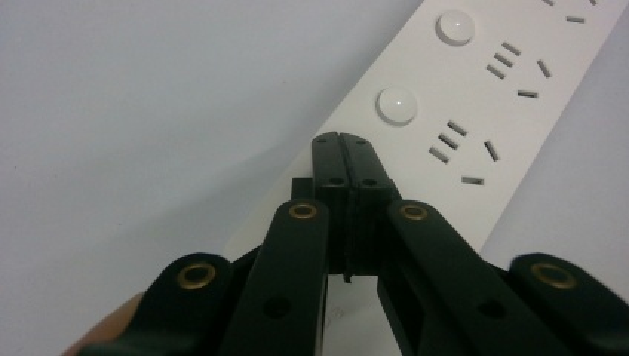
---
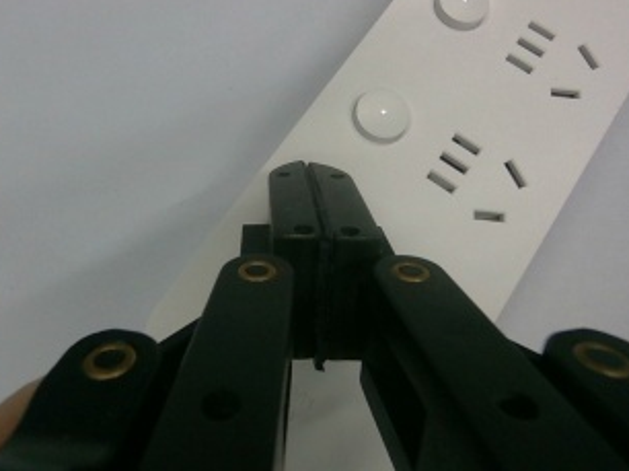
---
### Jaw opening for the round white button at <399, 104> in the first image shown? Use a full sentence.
In reality, the round white button at <399, 104> in the first image shown is 1.6 cm wide.

